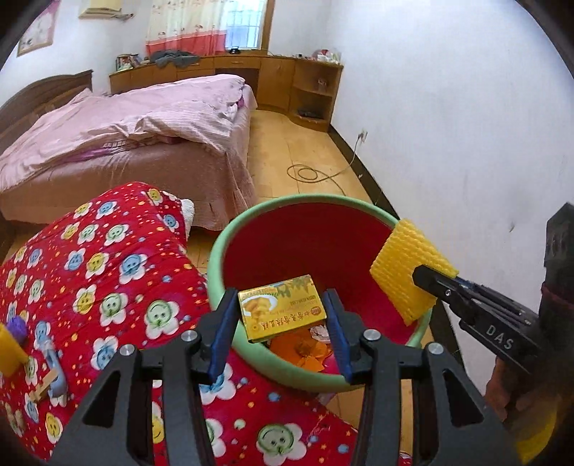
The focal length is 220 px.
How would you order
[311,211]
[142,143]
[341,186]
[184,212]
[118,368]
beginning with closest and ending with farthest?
[118,368] → [311,211] → [184,212] → [142,143] → [341,186]

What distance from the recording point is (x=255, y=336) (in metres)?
0.097

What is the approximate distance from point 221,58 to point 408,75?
7.814 ft

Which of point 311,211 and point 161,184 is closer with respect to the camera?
point 311,211

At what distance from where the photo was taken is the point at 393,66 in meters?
0.945

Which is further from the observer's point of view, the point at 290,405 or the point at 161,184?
the point at 161,184

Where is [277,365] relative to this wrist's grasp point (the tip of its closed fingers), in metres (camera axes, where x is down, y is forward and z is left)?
(0.057, 0.008, 0.005)

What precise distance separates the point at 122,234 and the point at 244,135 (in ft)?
3.065

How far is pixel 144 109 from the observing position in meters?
0.820

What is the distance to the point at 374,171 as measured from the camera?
1.354 metres

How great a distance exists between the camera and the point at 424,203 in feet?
2.945

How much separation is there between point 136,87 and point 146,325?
348.9cm

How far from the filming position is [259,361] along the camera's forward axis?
14.1 centimetres

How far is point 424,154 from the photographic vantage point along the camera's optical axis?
0.868 meters

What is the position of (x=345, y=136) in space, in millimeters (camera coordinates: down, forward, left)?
(-910, 1785, -545)

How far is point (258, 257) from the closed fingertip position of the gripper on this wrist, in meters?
0.170

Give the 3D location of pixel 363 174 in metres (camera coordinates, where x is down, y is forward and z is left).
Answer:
(-0.459, 1.485, -0.575)

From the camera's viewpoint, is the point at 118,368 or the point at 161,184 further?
the point at 161,184

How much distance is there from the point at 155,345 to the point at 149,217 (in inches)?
6.94

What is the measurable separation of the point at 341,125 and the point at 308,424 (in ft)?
7.149

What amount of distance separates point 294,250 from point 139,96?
179.2cm

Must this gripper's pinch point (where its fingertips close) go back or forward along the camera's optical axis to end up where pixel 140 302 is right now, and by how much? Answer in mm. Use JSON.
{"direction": "forward", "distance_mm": 44}

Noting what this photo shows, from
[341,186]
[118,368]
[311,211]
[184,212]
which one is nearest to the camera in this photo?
[118,368]

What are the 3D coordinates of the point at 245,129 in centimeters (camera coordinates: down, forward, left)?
(-57.3, 106.4, 20.8)

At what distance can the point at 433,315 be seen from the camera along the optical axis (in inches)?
30.14

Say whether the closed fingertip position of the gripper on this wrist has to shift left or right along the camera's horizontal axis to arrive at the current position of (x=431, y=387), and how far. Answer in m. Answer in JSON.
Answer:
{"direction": "right", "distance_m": 0.047}

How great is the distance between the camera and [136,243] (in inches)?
8.64
